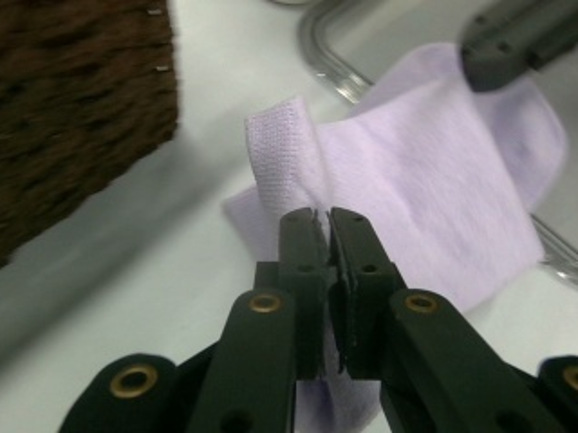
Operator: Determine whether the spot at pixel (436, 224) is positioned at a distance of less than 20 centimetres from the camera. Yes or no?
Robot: Yes
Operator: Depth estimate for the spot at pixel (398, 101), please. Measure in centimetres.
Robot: Looks like 13.6 centimetres.
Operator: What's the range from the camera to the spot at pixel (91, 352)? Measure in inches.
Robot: Estimated at 5.1 inches.
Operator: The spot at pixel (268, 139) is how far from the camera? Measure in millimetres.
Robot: 107 millimetres.
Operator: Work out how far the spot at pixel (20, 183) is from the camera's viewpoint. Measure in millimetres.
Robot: Depth: 114 millimetres.
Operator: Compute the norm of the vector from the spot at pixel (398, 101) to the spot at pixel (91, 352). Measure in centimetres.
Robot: Around 13.4 centimetres, point to point.
